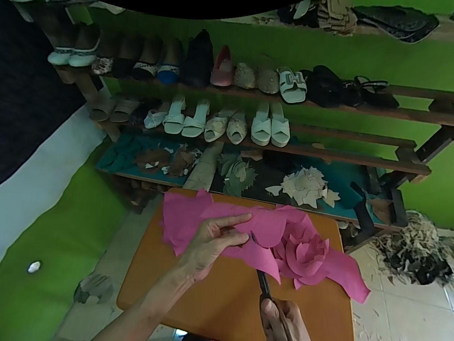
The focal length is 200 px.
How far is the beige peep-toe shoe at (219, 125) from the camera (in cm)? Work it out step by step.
Edge pixels: (225, 108), (207, 142)
Actual span across the line of sight ≈ 17.4 cm
Span in pixels = √((225 − 207)² + (142 − 108)²) = 38 px
Distance from the camera = focal length × actual span ÷ span in pixels = 200 × 17.4 ÷ 38 = 91.6 cm
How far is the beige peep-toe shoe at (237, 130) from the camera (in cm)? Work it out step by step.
Edge pixels: (242, 111), (233, 144)
Actual span across the line of sight ≈ 15.3 cm
Span in pixels = √((242 − 233)² + (144 − 111)²) = 34 px
Distance from the camera = focal length × actual span ÷ span in pixels = 200 × 15.3 ÷ 34 = 90.0 cm
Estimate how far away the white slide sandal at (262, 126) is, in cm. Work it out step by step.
Edge pixels: (262, 101), (261, 146)
Actual span across the line of sight ≈ 19.7 cm
Span in pixels = √((262 − 261)² + (146 − 101)²) = 45 px
Distance from the camera = focal length × actual span ÷ span in pixels = 200 × 19.7 ÷ 45 = 87.6 cm
